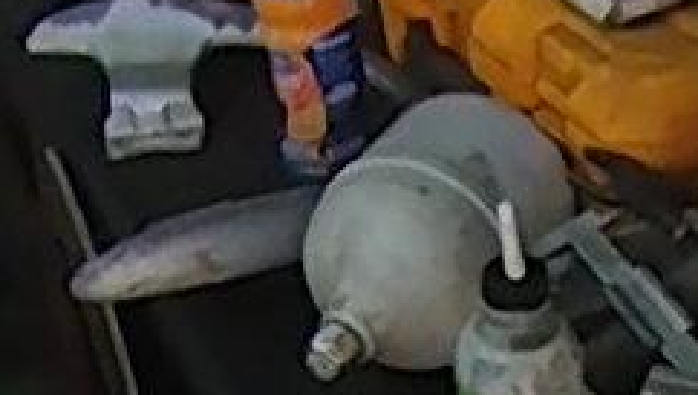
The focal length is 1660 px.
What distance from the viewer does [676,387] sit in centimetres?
72.9

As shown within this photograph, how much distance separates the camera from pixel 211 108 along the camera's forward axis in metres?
1.181

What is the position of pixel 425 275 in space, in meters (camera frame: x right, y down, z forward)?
(0.040, 0.040, 0.857)

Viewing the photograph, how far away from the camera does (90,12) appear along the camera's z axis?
124.4 cm

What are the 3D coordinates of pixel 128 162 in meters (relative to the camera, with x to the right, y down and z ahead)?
(-0.157, -0.025, 1.195)

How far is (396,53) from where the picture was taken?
3.883 ft

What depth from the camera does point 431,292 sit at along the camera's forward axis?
0.859 m

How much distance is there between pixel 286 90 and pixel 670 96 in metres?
0.264

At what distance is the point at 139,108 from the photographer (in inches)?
46.61

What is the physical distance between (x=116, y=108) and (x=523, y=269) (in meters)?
0.513

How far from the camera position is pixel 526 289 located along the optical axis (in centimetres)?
72.6

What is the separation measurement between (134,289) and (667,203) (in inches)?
11.97

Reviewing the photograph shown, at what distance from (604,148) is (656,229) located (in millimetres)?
63

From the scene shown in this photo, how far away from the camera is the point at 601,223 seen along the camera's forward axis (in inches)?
34.07

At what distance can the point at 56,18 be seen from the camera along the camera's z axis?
1241 mm

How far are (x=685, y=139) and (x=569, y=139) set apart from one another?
0.211 ft

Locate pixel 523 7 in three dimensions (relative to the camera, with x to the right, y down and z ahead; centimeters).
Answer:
(10.7, -11.7, 101.7)
